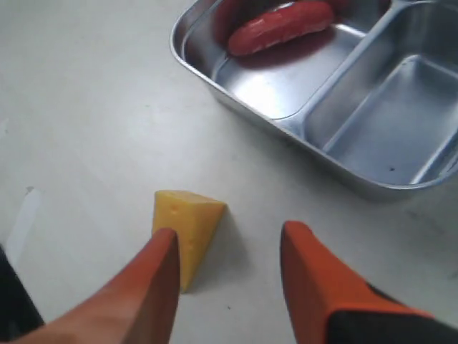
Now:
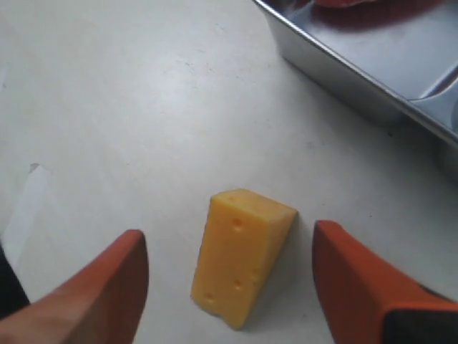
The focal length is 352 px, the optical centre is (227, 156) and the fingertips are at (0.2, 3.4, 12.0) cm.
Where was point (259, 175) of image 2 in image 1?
[198, 181]
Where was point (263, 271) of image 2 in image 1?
[197, 243]
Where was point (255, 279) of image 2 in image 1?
[191, 248]
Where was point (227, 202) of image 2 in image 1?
[167, 195]
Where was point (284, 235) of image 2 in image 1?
[215, 219]
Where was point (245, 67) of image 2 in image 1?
[189, 105]
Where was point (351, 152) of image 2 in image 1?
[261, 160]
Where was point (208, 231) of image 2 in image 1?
[155, 217]
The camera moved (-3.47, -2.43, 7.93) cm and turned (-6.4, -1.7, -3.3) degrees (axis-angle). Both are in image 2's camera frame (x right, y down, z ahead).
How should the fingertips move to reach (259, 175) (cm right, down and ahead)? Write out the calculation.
In image 1: (198, 181)
Lens distortion: small
Without the rotation = (198, 181) rotated by (6.4, 1.7, 3.3) degrees = (208, 140)
Shift in x = 208 - 259 = -51 px
Pixels from centre = 208 - 227 = -19 px
Depth = (focal length * move right - pixels from centre * move ahead) / shift = (352 * (-3.47) - (-19) * 7.93) / (-51) = (-1221.44 - (-150.67)) / (-51) = -1070.77 / (-51) = 21.0 cm
Right of the camera = (x - centre x) * depth / focal length = (259 - 227) * 21.0 / 352 = 1.9 cm
Down from the camera = (y - centre y) * depth / focal length = (175 - 156) * 21.0 / 352 = 1.1 cm
Offset = (right, down, depth) - fingertips = (1.9, 1.1, 21.0) - (0.2, 3.4, 12.0) = (1.7, -2.3, 9.0) cm
If I closed now, would that point be between the fingertips? no
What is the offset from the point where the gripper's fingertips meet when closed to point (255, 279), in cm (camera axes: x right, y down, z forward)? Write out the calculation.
In image 1: (191, 248)
Lens distortion: small
Without the rotation = (191, 248) rotated by (6.4, 1.7, 3.3) degrees = (198, 205)
Shift in y = 205 - 279 = -74 px
Pixels from centre = 205 - 156 = 49 px
Depth = (focal length * move down - pixels from centre * move ahead) / shift = (352 * (-2.43) - 49 * 7.93) / (-74) = (-855.36 - 388.57) / (-74) = -1243.93 / (-74) = 16.8 cm
Right of the camera = (x - centre x) * depth / focal length = (255 - 227) * 16.8 / 352 = 1.3 cm
Down from the camera = (y - centre y) * depth / focal length = (279 - 156) * 16.8 / 352 = 5.9 cm
Offset = (right, down, depth) - fingertips = (1.3, 5.9, 16.8) - (0.2, 3.4, 12.0) = (1.1, 2.5, 4.8) cm
If I closed now, would that point be between the fingertips? no
